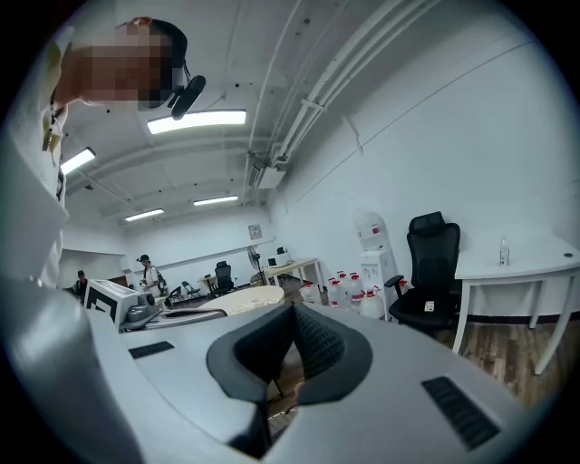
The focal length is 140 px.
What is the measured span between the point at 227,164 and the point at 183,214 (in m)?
3.407

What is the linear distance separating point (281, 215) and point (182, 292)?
5.287 metres

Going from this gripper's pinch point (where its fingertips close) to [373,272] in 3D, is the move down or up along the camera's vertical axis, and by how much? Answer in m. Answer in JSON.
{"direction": "down", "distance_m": 0.406}

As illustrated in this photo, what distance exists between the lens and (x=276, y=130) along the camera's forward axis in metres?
2.538

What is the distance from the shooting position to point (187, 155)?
2.423 m

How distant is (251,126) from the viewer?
8.377 ft

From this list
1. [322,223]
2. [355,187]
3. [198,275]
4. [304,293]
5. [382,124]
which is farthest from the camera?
[198,275]

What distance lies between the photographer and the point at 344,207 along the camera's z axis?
7.399 ft

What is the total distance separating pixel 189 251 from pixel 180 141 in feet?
14.276

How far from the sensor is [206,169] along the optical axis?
11.191ft

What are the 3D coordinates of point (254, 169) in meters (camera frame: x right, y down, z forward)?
(-0.968, -1.759, 3.277)

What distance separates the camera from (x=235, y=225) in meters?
5.886

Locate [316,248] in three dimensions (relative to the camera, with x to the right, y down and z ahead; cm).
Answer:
(63.1, 28.6, 334.4)

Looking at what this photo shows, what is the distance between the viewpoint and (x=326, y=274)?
10.352 feet

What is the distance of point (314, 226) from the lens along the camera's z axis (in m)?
3.255

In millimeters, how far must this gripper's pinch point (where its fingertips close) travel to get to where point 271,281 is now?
5563

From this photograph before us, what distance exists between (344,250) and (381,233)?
0.926m

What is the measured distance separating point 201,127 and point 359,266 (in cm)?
419.3

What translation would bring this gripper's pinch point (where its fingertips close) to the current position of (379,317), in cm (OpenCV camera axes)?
(100.5, 85.9, 115.3)

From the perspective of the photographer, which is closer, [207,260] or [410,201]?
[410,201]

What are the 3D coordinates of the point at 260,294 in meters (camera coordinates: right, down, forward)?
(-0.380, 0.702, 1.593)

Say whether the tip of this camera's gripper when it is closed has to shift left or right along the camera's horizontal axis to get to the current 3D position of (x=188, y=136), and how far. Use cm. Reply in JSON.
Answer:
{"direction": "left", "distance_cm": 226.0}

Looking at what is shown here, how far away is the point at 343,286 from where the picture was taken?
7.097 feet

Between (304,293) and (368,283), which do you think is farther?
(304,293)

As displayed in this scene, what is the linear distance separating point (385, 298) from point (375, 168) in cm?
173.6

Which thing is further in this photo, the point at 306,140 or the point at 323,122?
the point at 306,140

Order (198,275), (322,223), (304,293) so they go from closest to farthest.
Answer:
(304,293)
(322,223)
(198,275)
